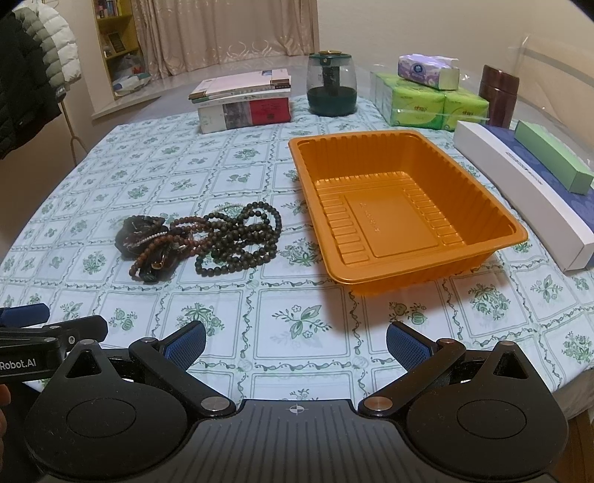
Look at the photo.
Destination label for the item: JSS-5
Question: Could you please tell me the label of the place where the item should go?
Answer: The item should go to JSS-5.

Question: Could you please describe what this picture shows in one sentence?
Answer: A robot gripper reaches over a table with a patterned cloth, on which there are an orange plastic basket, a pile of dark beaded strands, some books, a glass jug, tissue packs and a few boxes.

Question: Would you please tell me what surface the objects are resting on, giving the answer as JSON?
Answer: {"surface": "table", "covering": "white and pale blue tablecloth with a green leafy pattern"}

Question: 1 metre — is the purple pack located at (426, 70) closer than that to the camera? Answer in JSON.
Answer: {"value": true}

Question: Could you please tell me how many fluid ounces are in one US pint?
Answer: 16 US fluid ounces.

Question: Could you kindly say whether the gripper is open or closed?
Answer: The gripper is open.

